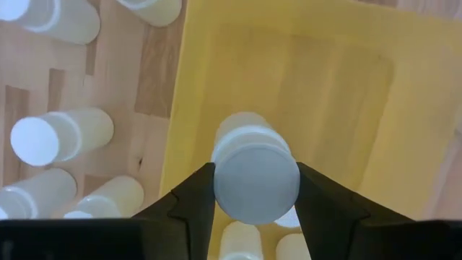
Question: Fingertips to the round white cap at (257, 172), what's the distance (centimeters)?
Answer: 1.7 centimeters.

